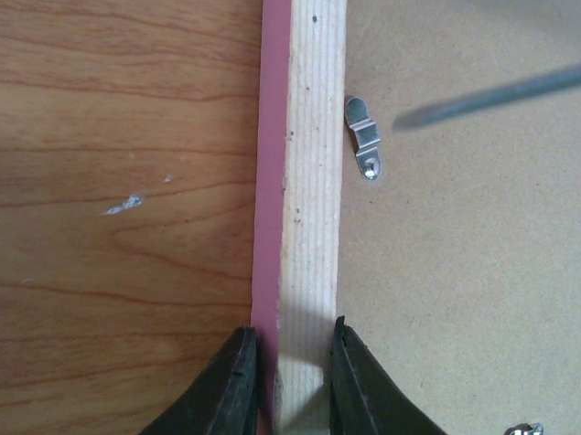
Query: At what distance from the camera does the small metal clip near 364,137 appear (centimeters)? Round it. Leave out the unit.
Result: 11
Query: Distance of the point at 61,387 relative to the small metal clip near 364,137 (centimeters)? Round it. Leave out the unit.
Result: 10
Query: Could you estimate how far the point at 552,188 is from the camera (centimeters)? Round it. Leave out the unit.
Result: 14
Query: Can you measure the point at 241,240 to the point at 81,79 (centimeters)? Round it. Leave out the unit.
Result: 5
